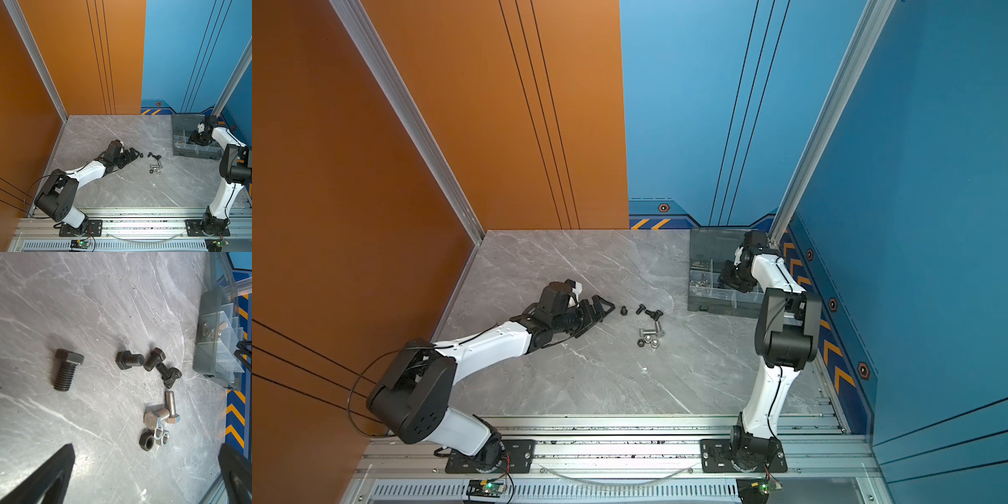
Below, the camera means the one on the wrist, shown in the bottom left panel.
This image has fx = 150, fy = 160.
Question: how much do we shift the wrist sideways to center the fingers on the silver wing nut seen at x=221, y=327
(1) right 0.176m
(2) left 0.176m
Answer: 1

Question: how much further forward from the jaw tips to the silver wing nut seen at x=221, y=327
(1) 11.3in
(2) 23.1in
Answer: 1

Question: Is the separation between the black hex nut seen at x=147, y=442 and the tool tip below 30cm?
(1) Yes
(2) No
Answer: 1

